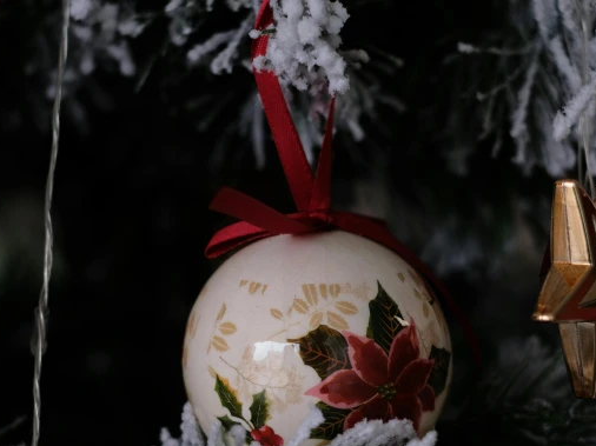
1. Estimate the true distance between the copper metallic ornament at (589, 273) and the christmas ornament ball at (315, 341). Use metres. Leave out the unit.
0.082
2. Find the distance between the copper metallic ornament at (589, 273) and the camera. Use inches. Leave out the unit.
11.8
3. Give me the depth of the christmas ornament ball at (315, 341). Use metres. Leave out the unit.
0.322
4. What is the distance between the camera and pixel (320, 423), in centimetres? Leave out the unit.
32.2
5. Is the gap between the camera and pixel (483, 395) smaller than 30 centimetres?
Nope.
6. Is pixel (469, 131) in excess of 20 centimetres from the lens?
Yep.
